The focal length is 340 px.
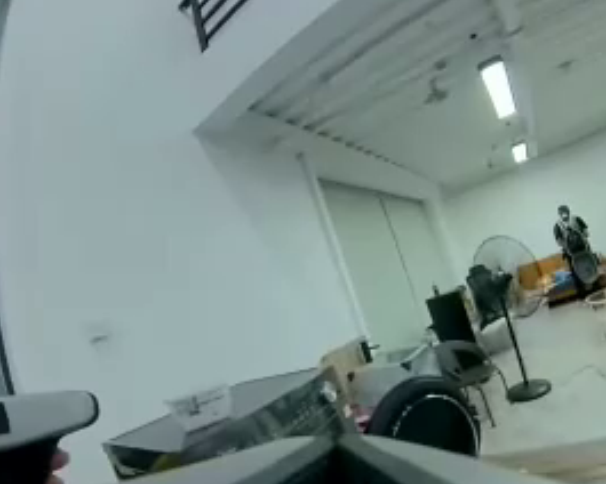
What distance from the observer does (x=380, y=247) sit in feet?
13.01

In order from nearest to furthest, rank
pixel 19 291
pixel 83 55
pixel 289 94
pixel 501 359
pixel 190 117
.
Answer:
pixel 19 291
pixel 83 55
pixel 190 117
pixel 289 94
pixel 501 359

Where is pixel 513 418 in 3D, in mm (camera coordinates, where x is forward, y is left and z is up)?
(2184, -1618, -1369)

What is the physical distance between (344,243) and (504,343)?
2543 mm

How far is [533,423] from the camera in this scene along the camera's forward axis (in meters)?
1.97

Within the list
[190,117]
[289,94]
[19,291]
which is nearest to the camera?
[19,291]

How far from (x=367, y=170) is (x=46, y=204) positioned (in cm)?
326.4

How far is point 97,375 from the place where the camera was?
4.204 feet

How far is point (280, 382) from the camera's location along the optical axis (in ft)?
3.41

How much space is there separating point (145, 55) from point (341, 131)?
190.3 cm

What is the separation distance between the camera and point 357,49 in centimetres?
220.5

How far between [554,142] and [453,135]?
8.327ft

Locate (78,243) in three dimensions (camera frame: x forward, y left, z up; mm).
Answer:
(1426, 1010, 5)

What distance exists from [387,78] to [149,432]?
2.81 m

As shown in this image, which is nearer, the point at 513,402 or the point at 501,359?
the point at 513,402

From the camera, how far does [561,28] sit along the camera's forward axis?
7.376ft

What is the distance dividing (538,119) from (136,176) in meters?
4.97

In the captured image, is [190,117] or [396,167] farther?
[396,167]

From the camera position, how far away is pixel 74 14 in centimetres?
175.0

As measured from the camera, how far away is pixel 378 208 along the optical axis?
4345mm

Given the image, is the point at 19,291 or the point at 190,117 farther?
the point at 190,117

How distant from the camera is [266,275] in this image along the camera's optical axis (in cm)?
223.4

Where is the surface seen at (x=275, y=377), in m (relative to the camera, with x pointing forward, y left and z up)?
(1.148, 0.101, -0.473)
